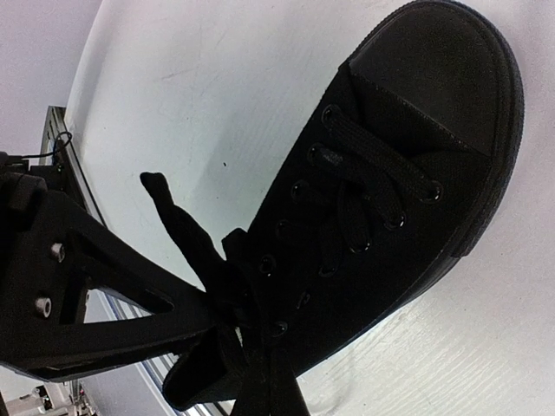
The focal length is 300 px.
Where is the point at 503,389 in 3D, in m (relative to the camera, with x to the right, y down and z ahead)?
(0.120, 0.094, 0.102)

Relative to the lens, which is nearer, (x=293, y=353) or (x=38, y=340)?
(x=38, y=340)

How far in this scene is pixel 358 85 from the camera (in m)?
0.100

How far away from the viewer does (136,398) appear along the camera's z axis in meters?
0.325

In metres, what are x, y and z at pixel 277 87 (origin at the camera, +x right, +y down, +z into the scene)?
(0.004, -0.076, 0.176)

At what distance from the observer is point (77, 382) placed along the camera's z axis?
0.569 m

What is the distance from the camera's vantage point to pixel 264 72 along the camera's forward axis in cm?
18.1

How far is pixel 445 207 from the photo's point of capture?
93 mm

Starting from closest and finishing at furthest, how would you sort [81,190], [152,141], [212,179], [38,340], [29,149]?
[38,340] < [212,179] < [152,141] < [81,190] < [29,149]

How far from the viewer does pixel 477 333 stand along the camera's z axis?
0.372 feet

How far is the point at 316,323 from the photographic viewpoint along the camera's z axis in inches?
4.87

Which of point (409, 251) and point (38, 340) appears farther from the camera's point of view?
point (409, 251)

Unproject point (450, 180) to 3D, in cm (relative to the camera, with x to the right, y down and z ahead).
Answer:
(6.1, -0.9, 8.9)

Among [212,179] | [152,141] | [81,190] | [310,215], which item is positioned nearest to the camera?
[310,215]

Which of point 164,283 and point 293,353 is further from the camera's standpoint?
point 293,353

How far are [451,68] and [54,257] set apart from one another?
151 millimetres

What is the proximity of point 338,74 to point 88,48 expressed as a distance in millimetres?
513

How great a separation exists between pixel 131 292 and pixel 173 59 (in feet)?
0.706

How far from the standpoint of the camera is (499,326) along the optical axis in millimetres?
107

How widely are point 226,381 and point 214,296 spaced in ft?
0.205

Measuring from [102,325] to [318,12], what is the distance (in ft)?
0.633

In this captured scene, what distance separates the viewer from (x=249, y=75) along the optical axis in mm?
189

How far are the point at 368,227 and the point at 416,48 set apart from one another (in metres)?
0.068
